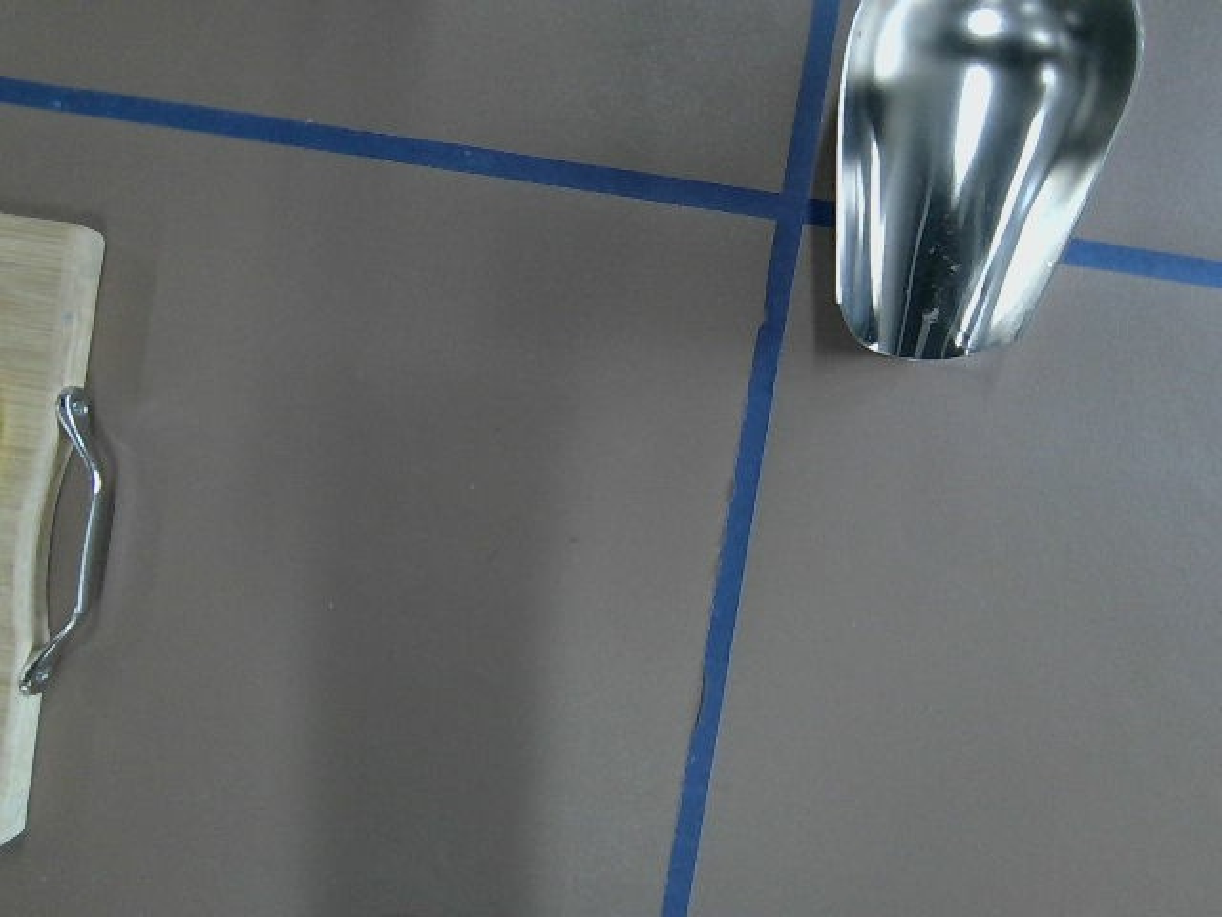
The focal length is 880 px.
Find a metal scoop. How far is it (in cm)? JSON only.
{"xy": [982, 106], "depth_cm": 30.7}
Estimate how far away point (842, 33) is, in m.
0.34
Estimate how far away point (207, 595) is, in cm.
34.8
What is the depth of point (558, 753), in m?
0.35
